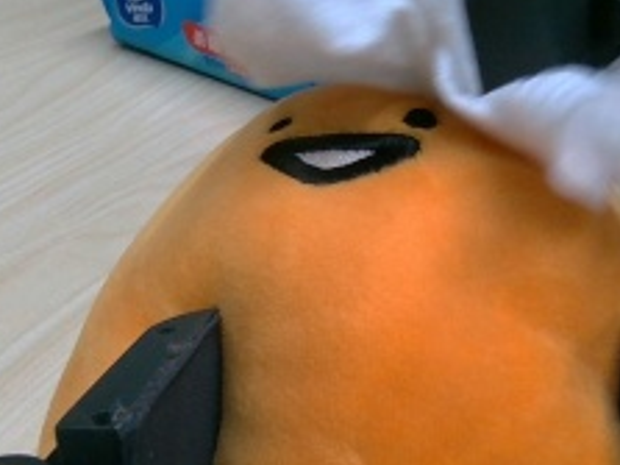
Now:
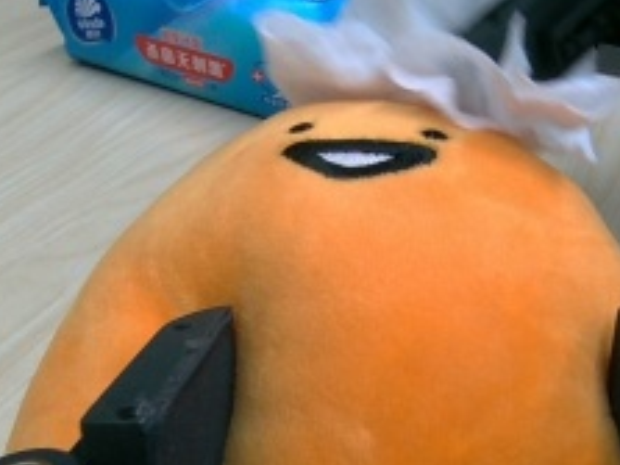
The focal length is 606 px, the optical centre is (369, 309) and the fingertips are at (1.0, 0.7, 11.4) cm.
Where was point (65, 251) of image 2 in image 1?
[111, 230]
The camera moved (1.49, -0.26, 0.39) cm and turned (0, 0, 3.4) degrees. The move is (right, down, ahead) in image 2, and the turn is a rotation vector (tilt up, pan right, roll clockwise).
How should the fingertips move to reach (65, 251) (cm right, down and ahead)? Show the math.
Match in image 1: (111, 230)
Lens distortion: small
Corrected for the turn = (111, 230) rotated by (0, 0, -3.4) degrees = (107, 245)
Parallax in x = 107 - 65 = 42 px
Pixels from centre = 107 - 369 = -262 px
Depth = (focal length * move right - pixels from centre * move ahead) / parallax = (606 * 1.49 - (-262) * 0.39) / 42 = (902.94 - (-102.18)) / 42 = 1005.12 / 42 = 23.9 cm
Right of the camera = (x - centre x) * depth / focal length = (65 - 369) * 23.9 / 606 = -12.0 cm
Down from the camera = (y - centre y) * depth / focal length = (251 - 309) * 23.9 / 606 = -2.3 cm
Offset = (right, down, depth) - fingertips = (-12.0, -2.3, 23.9) - (1.0, 0.7, 11.4) = (-13.0, -3.0, 12.5) cm
Would closing now pinch that exact spot? no
